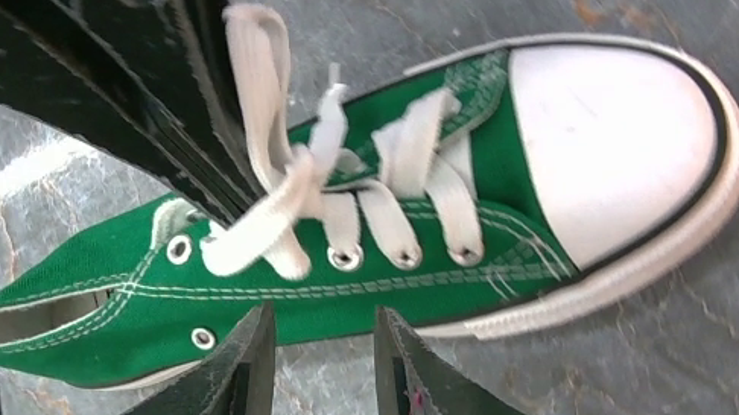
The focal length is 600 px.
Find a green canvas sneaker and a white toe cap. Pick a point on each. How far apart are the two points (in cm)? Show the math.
Green canvas sneaker: pixel (497, 193), depth ~ 16.8 cm
White toe cap: pixel (616, 125), depth ~ 16.0 cm
Difference across the image ~ 3.5 cm
Depth difference = 16.8 - 16.0 = 0.8 cm
Straight-line distance = sqrt(difference across the image**2 + depth difference**2) = sqrt(3.5**2 + 0.8**2) = 3.6 cm
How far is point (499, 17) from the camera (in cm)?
21.9
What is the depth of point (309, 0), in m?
0.250
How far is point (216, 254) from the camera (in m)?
0.148
